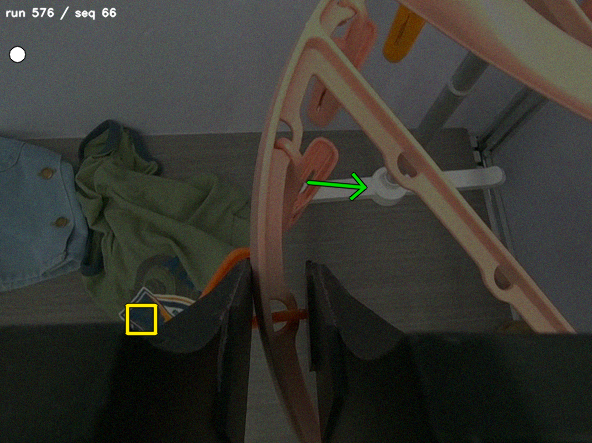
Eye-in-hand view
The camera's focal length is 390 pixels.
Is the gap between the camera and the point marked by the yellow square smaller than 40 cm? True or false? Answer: False
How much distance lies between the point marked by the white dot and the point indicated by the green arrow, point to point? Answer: 49.0 cm
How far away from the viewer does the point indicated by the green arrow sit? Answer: 59.6 cm
